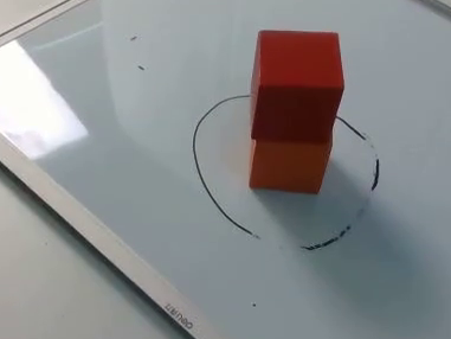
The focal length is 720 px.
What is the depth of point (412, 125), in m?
0.545
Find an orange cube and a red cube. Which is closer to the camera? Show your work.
Orange cube: pixel (292, 167), depth ≈ 47.9 cm
Red cube: pixel (297, 76), depth ≈ 42.5 cm
Compare the depths: 42.5 < 47.9
Answer: red cube
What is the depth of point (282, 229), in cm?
48.1
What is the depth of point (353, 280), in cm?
45.9
